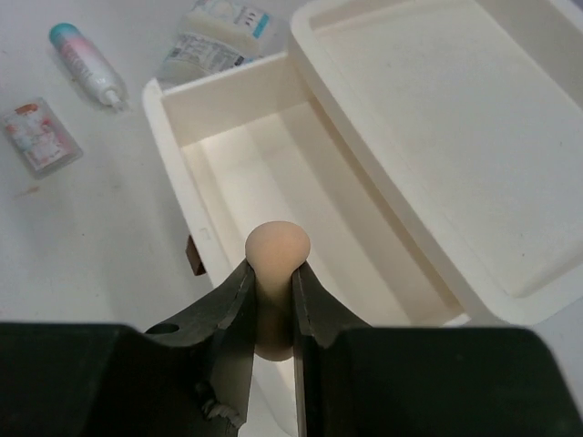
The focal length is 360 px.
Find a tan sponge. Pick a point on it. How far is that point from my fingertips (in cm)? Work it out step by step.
Where the fingertips would meet: pixel (276, 263), depth ≈ 14.9 cm
Tan sponge: pixel (276, 248), depth ≈ 12.6 cm
Ahead = object depth − fingertip depth = 12.6 − 14.9 = -2.3 cm
Right of the fingertips ≈ 0.1 cm
Down from the fingertips ≈ -0.8 cm
Straight-line distance = √(ahead² + right² + down²) = √((-2.3)² + 0.1² + (-0.8)²) = 2.4 cm
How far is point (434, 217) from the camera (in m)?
0.219
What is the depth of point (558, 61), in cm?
27.9
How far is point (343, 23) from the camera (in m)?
0.285
